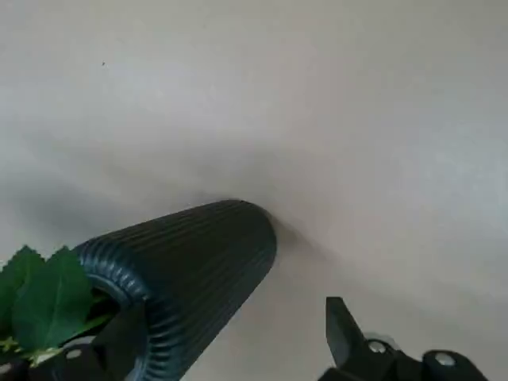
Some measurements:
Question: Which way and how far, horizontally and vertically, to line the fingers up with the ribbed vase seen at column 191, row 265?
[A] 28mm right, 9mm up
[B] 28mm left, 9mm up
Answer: [B]

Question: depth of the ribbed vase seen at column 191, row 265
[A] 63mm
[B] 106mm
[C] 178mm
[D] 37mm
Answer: [C]

